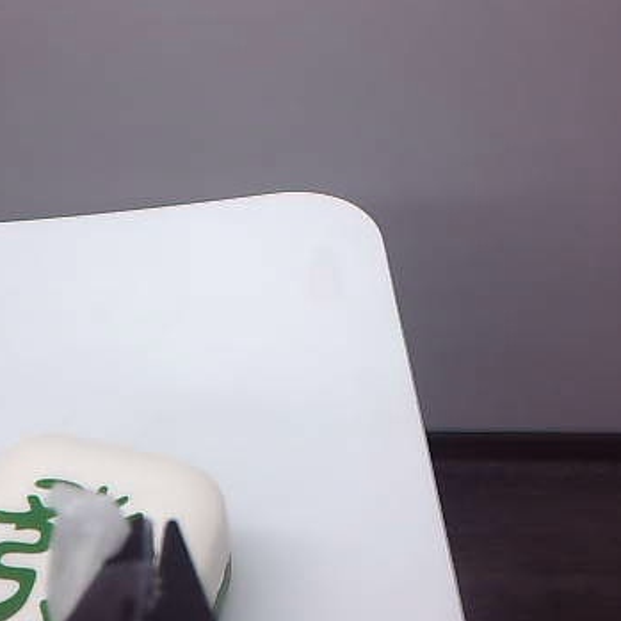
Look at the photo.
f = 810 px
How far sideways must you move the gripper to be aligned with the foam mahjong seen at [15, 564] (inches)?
left 2.3 inches
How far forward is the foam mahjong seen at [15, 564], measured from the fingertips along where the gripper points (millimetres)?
~91 millimetres
